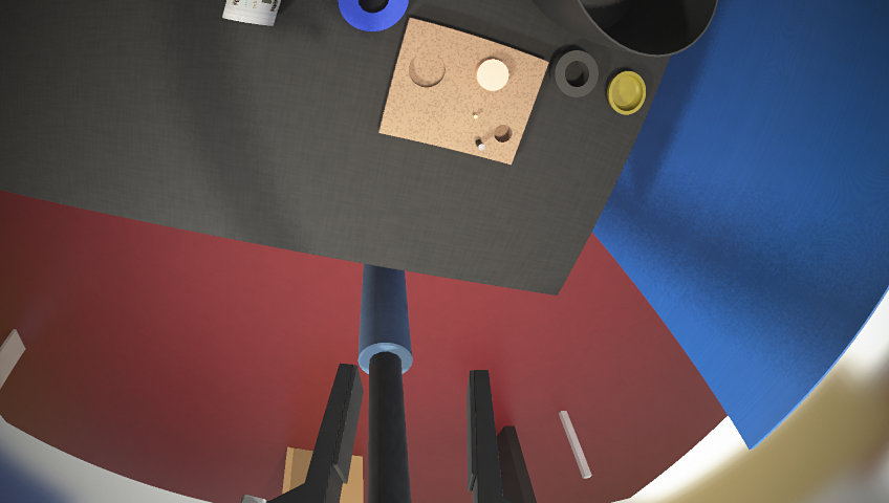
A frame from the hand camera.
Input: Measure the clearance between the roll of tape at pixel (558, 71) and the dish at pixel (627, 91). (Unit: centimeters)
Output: approximately 2.3 centimeters
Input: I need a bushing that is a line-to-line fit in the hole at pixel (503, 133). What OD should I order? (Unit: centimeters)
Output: approximately 2.2 centimeters
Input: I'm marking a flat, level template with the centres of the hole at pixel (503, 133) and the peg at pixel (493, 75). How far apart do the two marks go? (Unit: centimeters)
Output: approximately 7.2 centimeters
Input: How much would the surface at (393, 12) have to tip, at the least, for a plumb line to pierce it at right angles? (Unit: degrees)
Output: approximately 0 degrees
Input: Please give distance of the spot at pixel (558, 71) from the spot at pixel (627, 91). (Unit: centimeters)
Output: approximately 11.2 centimeters
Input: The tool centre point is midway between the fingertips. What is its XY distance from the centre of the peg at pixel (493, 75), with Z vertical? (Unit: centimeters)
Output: approximately 12.2 centimeters
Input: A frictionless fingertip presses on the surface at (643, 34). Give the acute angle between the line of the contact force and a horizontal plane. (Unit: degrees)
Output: approximately 6 degrees
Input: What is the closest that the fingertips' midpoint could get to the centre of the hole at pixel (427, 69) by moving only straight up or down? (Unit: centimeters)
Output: approximately 7.3 centimeters
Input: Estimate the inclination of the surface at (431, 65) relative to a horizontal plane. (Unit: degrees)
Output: approximately 0 degrees
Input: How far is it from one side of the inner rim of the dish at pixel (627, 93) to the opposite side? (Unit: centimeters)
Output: approximately 4.8 centimeters
